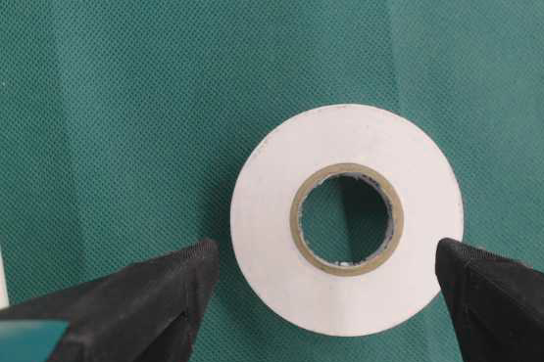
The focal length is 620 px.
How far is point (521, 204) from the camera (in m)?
0.221
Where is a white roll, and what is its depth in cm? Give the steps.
Pixel: (367, 142)
Endpoints: (299, 325), (390, 112)
Apparent size = √((390 − 299)² + (325 − 112)²) = 232 px
Actual size ≈ 7.5 cm
Depth = focal length × actual size ÷ apparent size = 620 × 7.5 ÷ 232 = 20.0 cm
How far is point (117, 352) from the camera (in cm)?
10.9
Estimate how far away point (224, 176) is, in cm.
22.0
